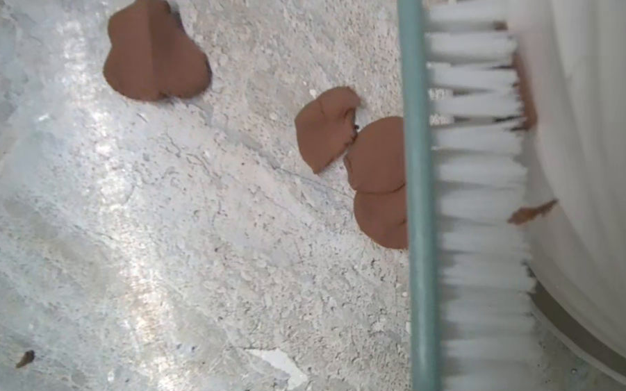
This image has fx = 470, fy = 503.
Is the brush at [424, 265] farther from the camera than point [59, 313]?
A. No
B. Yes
A
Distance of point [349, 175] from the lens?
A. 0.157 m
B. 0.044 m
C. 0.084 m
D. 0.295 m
A
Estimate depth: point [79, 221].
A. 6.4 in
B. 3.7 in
A
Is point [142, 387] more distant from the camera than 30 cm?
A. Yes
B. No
B
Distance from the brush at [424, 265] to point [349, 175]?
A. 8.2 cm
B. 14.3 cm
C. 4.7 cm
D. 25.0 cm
A
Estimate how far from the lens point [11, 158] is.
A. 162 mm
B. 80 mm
A
